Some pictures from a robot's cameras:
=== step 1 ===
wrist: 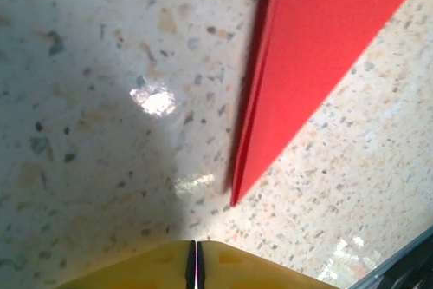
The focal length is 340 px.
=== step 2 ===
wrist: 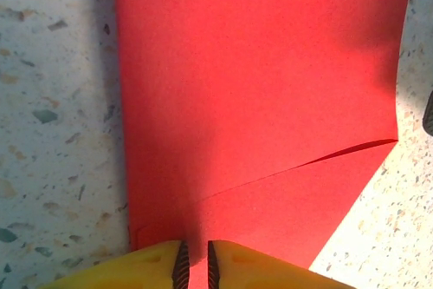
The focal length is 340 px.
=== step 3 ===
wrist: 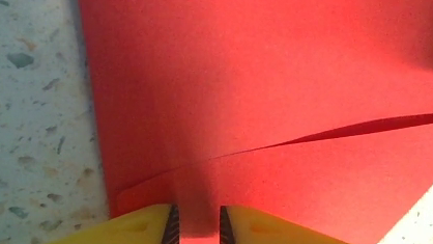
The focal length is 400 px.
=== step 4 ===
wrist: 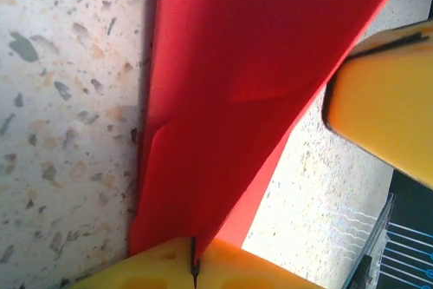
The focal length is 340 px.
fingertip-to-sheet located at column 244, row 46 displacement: right 1.0 cm, up 5.6 cm, forward 0.8 cm
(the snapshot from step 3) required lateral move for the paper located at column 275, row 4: right
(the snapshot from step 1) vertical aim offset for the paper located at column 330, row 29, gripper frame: up 5.7 cm
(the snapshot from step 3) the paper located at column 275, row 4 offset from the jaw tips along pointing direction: 2.3 cm
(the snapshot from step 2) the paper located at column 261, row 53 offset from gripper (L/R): right 1.6 cm
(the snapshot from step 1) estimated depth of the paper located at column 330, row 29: 8.6 cm
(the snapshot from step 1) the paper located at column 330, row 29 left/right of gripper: right
